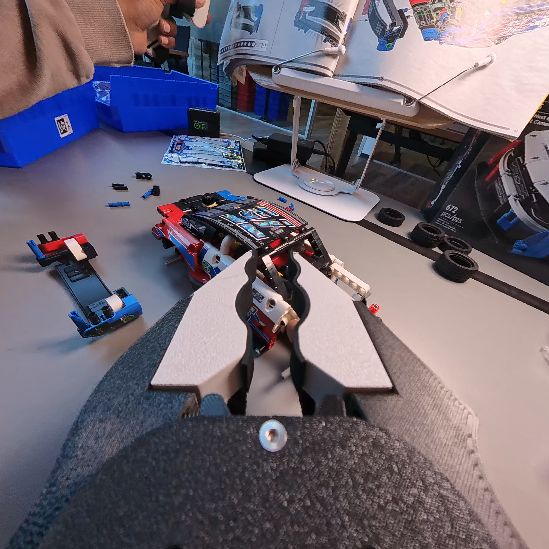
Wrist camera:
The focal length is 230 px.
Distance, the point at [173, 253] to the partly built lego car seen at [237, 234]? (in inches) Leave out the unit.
4.5
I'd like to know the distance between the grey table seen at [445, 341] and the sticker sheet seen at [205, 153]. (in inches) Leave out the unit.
21.0
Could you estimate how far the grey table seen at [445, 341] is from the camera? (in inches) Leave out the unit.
8.9
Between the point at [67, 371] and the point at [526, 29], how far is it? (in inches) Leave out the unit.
21.6
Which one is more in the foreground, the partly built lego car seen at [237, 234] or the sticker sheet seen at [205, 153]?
partly built lego car
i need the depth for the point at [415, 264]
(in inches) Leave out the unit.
12.5
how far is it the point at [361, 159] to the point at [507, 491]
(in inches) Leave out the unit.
153.1
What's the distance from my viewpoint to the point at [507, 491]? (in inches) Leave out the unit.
5.7
